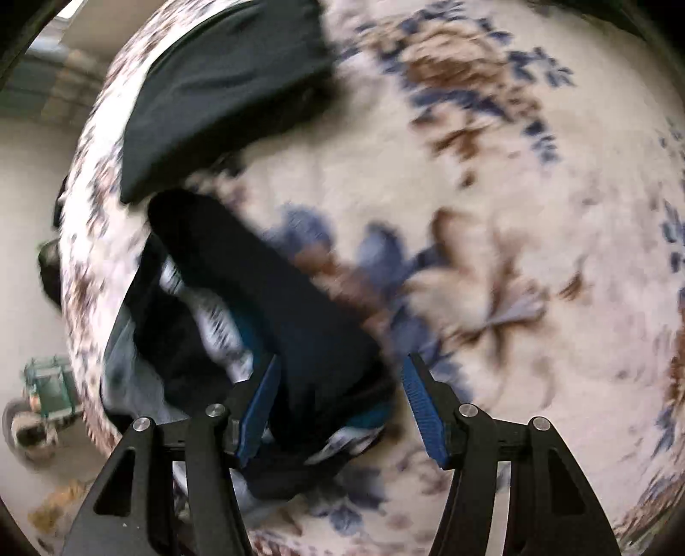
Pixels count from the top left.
Can you tell how far the surface at column 573, row 237 is from the camera? [m] Number only.
0.140
How much farther than the surface at column 370, row 140 is the surface at column 118, row 264 from the camera? [m] Number only.
0.108
Depth estimate for the surface at column 559, row 262, please. [m] Number only.
0.146
Please tell me the depth of the surface at column 147, row 142 as seen from the camera. [m] Number only.
0.225
How far away does the surface at column 517, row 102 sit from the point where this was shot? [m] Number only.
0.143
need distance the surface at column 370, row 140 to the surface at column 573, row 237
[m] Number only.
0.173
How far would I have to move to get from the surface at column 147, row 142 to the surface at column 118, row 264 in a straight line? [m] Number only.
0.190
